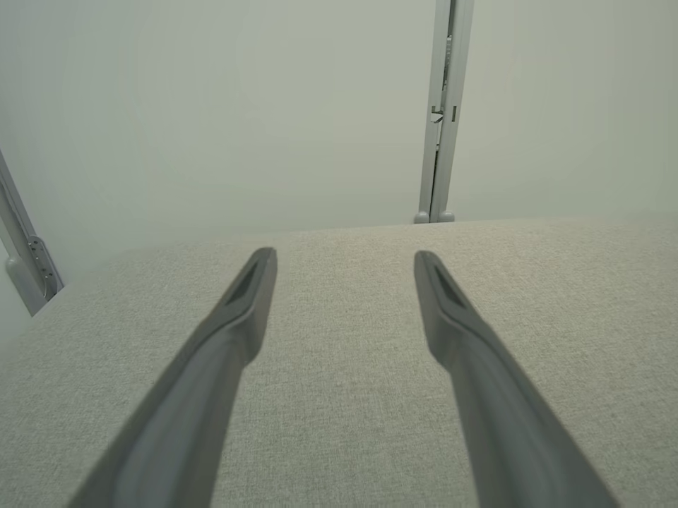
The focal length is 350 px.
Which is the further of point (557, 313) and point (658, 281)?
point (658, 281)

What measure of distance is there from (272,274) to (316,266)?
1.060ft

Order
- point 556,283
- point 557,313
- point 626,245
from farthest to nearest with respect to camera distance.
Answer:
point 626,245, point 556,283, point 557,313

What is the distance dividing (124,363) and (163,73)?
2.074ft

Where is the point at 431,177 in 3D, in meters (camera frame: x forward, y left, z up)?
(0.866, -0.232, 0.194)

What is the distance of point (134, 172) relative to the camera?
778mm

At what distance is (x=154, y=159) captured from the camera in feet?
2.523

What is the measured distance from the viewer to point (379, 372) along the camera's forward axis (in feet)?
0.929

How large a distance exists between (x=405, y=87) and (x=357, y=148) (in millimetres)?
169

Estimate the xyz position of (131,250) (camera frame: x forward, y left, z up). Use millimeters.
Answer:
(508, 311, 5)

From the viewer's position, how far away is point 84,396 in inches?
10.73

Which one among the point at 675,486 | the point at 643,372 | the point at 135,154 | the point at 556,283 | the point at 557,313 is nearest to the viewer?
the point at 675,486

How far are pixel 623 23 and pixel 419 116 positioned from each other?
1.578 ft

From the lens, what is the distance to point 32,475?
0.220 meters

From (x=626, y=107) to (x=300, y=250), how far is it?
0.894 metres

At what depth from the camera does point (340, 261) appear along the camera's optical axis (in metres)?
0.429

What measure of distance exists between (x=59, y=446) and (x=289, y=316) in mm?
198

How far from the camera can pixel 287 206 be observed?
0.862m

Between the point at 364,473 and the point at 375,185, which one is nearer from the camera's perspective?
the point at 364,473

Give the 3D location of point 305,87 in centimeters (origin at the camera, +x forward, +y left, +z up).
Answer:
(73.0, 7.2, 36.1)

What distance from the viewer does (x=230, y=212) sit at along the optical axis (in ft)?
2.805

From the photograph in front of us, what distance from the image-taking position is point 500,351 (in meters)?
0.074

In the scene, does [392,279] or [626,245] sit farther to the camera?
[626,245]
